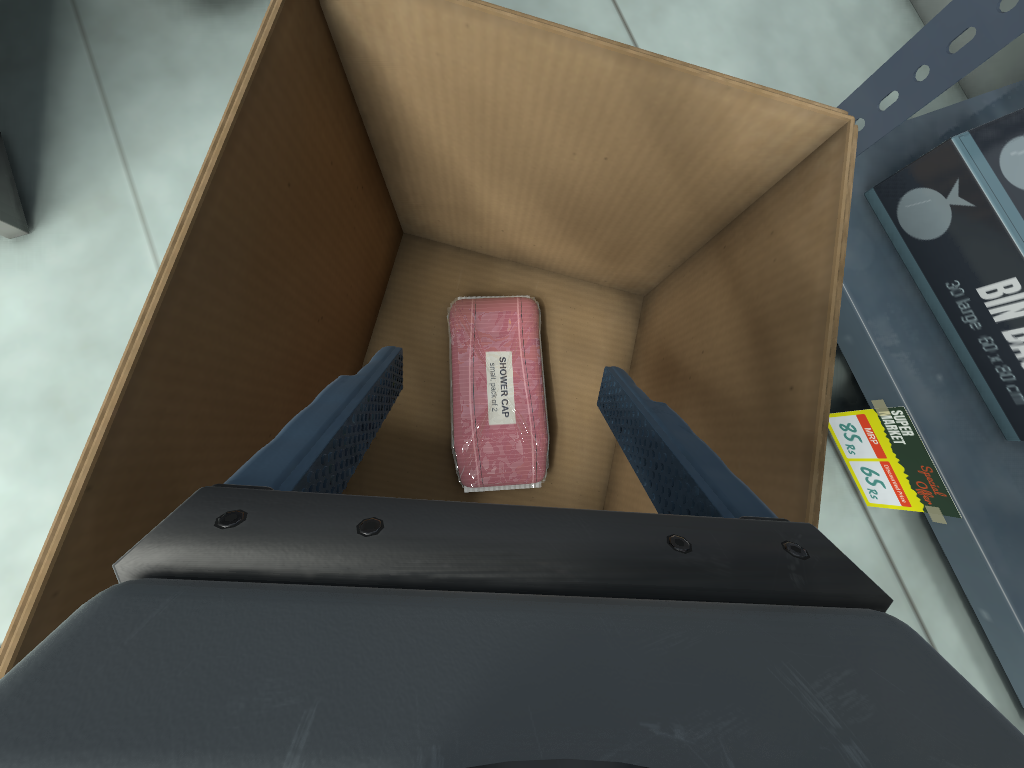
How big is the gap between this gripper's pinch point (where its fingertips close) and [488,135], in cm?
16.7

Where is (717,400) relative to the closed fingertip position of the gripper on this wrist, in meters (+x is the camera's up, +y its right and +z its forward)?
(-0.014, 0.134, 0.029)

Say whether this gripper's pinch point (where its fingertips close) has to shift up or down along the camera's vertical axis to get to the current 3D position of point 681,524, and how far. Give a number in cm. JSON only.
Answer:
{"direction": "down", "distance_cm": 3.3}

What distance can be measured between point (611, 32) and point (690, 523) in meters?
0.619

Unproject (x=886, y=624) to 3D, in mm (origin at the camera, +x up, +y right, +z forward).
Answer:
(-39, 60, 61)

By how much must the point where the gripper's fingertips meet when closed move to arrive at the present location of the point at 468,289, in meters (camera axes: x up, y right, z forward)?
(0.097, -0.042, 0.196)

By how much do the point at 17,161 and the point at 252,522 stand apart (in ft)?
2.016

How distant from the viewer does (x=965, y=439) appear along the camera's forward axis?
336mm

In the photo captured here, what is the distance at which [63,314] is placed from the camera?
1.210 ft

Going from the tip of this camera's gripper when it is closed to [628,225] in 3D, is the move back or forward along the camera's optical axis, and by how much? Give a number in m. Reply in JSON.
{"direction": "forward", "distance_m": 0.098}

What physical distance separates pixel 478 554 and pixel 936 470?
18.37 inches

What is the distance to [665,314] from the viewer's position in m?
0.349

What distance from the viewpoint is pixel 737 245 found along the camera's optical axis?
25.8 centimetres

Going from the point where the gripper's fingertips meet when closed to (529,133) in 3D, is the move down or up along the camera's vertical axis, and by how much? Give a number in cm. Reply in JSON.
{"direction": "up", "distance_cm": 15.6}

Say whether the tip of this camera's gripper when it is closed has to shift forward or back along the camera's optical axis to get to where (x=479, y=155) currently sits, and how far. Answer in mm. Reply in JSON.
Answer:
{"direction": "forward", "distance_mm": 62}

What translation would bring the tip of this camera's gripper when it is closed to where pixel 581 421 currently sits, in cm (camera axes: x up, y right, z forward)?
(-4.3, 7.7, 18.6)

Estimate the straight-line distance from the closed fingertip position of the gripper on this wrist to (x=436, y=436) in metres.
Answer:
0.193

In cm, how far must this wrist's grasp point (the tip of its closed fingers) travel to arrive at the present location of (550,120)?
15.9

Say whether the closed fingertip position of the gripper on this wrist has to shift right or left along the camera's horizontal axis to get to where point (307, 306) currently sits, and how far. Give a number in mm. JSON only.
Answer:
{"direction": "left", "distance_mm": 132}

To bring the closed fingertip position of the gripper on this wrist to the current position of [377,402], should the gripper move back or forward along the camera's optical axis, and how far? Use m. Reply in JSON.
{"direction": "back", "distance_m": 0.048}
